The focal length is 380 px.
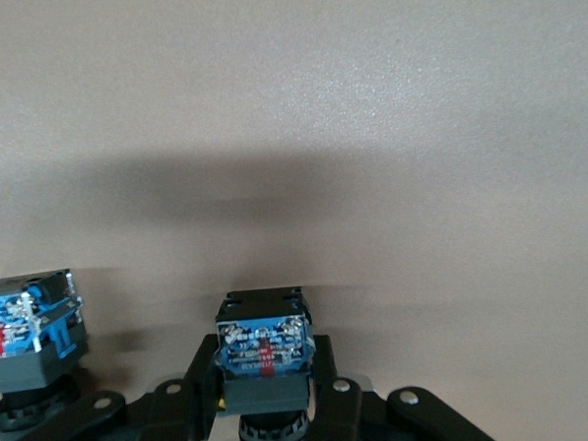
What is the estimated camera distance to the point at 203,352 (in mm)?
143

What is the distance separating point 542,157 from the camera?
15.3cm

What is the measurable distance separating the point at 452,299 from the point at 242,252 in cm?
9.3

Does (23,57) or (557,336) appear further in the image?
(557,336)

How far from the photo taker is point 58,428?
98 millimetres

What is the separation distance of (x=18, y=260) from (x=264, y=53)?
0.138 meters

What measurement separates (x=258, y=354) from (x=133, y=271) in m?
0.067

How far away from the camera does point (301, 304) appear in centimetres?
15.1

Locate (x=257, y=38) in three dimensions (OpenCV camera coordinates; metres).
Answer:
(-0.014, -0.070, 0.146)

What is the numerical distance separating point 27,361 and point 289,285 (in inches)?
4.21

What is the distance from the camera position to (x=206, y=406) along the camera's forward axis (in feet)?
0.415

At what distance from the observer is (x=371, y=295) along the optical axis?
16.6 centimetres

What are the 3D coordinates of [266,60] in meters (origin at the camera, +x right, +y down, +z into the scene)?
(-0.011, -0.062, 0.147)

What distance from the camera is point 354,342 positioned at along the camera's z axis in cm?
17.1

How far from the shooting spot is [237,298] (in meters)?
0.159

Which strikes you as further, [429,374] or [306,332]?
[429,374]
